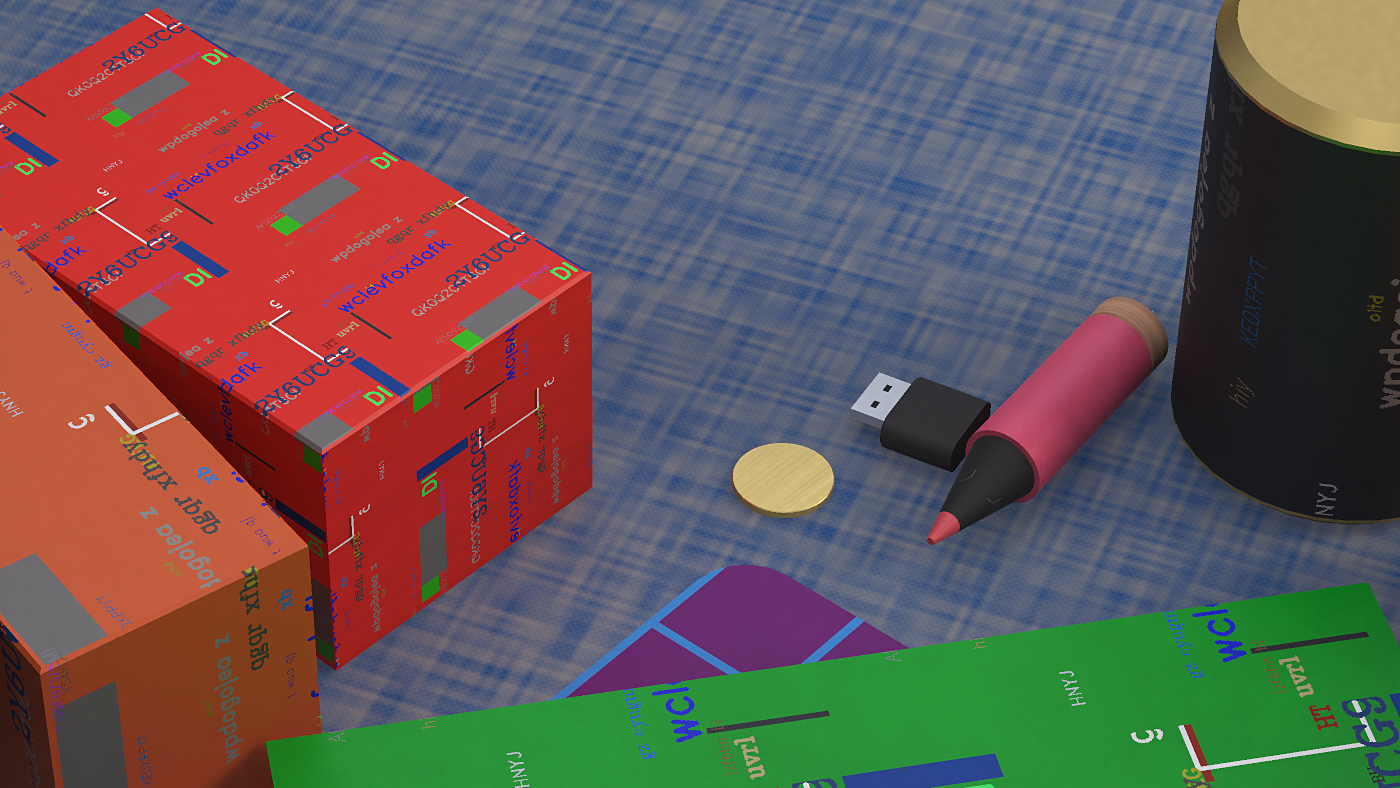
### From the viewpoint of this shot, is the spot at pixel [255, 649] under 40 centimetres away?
no

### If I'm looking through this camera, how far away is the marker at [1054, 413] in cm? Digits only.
87.1

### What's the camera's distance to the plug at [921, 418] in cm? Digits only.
88.3

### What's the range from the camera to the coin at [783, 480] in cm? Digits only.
87.7

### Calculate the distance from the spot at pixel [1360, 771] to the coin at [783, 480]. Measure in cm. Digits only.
15.7

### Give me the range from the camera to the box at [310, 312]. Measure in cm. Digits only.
82.4

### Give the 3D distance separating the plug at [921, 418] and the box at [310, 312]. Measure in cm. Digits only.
14.4

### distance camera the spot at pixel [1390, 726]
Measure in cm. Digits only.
78.9

